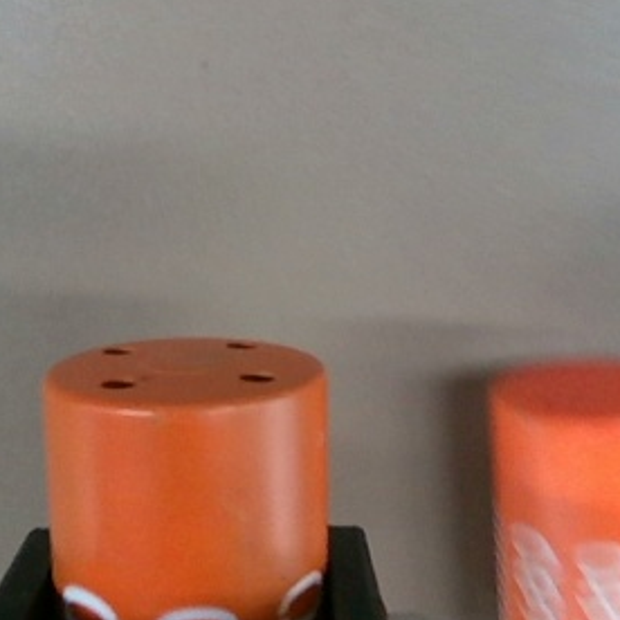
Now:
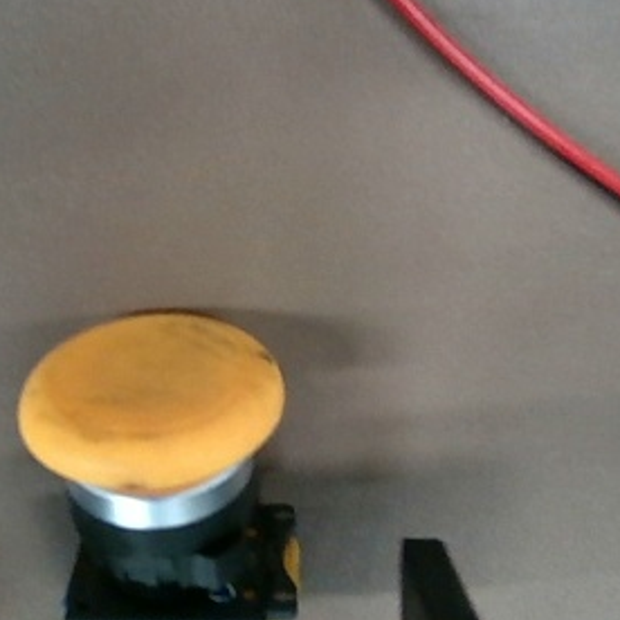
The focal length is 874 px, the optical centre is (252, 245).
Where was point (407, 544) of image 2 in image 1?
on the gripper
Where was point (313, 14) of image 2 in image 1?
out of view
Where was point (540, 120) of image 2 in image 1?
out of view
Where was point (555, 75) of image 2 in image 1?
out of view
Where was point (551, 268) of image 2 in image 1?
out of view
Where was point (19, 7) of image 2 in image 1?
out of view
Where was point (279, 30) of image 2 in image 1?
out of view
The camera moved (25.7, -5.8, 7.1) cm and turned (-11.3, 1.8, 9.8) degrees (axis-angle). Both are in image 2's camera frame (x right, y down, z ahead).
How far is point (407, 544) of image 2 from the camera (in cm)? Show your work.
Match in image 1: it moves with the camera, so can't triangulate
Depth by eye ≈ 15.0 cm
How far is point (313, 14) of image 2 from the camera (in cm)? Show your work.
Match in image 1: out of view, so can't triangulate
Depth by eye ≈ 12.6 cm
